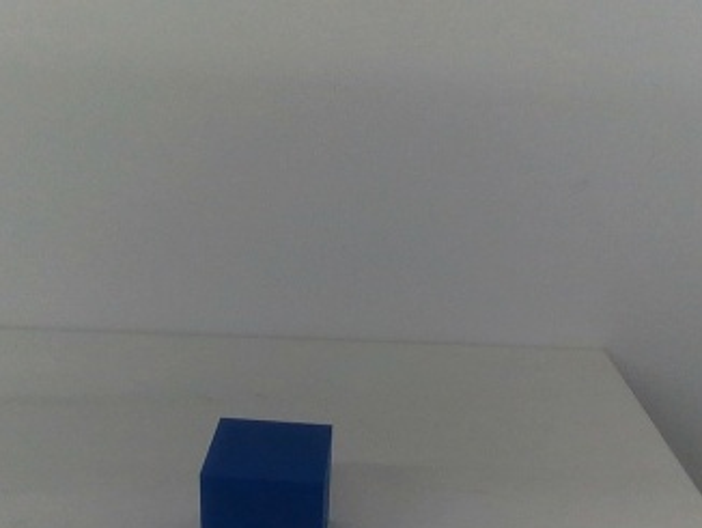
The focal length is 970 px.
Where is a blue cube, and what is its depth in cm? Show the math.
Position in the image: (265, 501)
Edge pixels: (201, 496), (328, 504)
Span in pixels = sqrt((328 - 201)^2 + (504 - 496)^2) = 127 px
Actual span ≈ 5.2 cm
Distance from the camera = focal length * actual span / span in pixels = 970 * 5.2 / 127 = 39.7 cm
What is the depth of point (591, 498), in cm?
50.4
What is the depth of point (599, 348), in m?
0.685
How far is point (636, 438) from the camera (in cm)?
57.0
